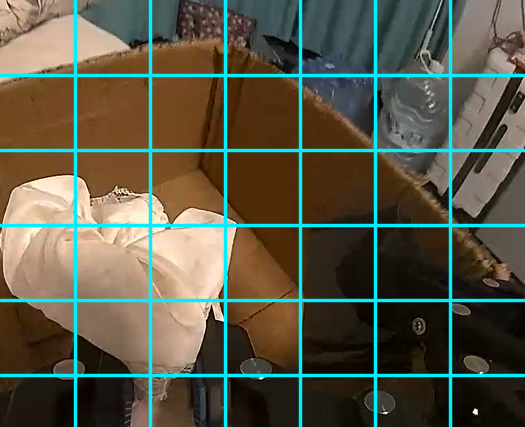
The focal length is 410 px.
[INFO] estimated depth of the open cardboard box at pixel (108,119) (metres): 0.28
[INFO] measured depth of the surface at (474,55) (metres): 1.47
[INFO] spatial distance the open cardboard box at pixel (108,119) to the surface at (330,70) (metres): 1.48
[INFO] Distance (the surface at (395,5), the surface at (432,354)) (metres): 1.99
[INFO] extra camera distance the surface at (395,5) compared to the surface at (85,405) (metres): 1.63
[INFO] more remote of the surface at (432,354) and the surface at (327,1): surface at (327,1)
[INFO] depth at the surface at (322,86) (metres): 1.57
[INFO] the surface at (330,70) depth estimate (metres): 1.60
